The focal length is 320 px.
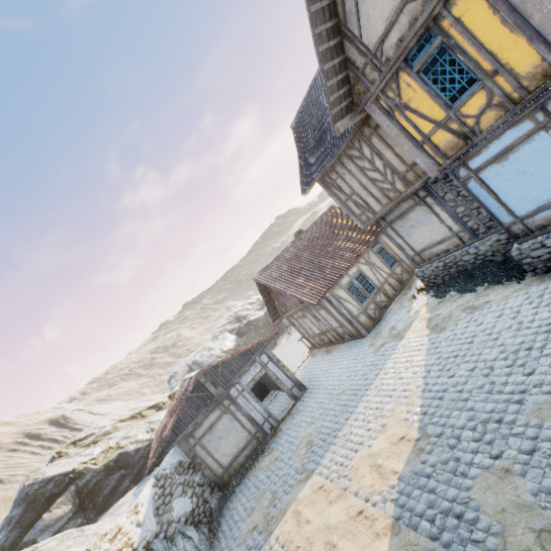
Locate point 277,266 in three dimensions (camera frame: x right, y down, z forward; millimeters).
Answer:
(101, -483, 17946)

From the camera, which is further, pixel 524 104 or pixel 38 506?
pixel 38 506

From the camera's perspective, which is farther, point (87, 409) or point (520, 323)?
point (87, 409)

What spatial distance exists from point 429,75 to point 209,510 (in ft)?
53.9

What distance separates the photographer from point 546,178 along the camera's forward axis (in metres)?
7.74

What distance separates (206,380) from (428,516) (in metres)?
10.4

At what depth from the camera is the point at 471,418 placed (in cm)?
686

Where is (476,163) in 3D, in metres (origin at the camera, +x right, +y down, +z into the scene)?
(5.36, -2.98, 8.54)

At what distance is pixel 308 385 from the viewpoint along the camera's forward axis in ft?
53.8

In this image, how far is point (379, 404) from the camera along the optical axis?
32.8 feet

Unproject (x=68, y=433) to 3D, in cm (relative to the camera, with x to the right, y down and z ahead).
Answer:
(-2991, 2293, 4522)

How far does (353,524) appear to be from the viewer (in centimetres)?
698

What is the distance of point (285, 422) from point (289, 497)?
4993 millimetres

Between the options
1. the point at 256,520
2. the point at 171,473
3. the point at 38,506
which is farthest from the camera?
the point at 38,506

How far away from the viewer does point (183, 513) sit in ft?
38.4

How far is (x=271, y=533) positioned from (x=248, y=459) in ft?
17.5

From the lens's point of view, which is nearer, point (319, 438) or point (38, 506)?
point (319, 438)

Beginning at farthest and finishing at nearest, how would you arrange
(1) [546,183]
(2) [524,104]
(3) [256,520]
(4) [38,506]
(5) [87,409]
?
(5) [87,409]
(4) [38,506]
(3) [256,520]
(1) [546,183]
(2) [524,104]

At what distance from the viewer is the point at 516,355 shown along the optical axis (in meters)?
7.31

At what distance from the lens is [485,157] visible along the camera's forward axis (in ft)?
27.3

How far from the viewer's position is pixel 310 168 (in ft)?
45.3

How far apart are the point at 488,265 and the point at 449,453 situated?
7.16 metres

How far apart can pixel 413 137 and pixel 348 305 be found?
8467mm
